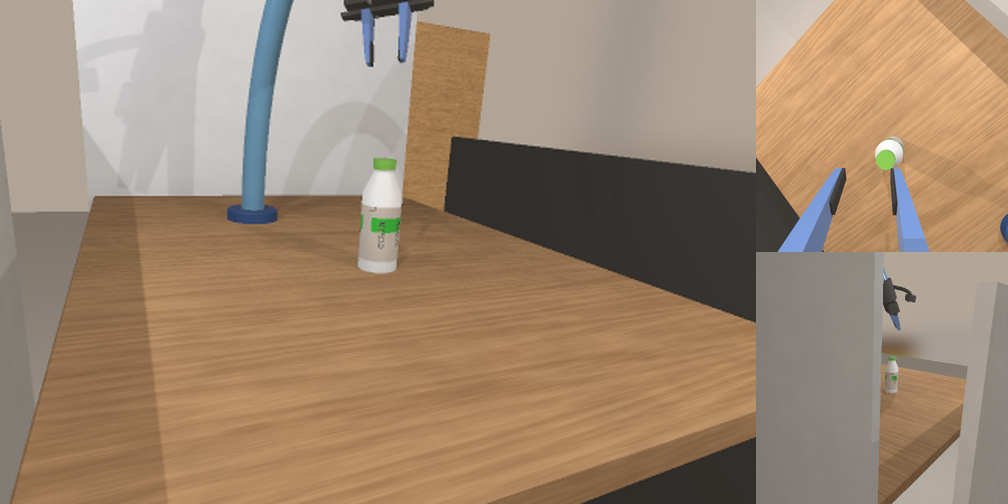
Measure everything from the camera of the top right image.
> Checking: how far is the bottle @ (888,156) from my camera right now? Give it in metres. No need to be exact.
Roughly 0.22 m.
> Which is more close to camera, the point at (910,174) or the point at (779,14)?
The point at (910,174).
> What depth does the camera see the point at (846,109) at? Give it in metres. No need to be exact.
Roughly 0.39 m.
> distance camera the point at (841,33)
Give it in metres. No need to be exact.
Roughly 0.39 m.
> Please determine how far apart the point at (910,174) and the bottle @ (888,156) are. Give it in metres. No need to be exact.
Roughly 0.17 m.
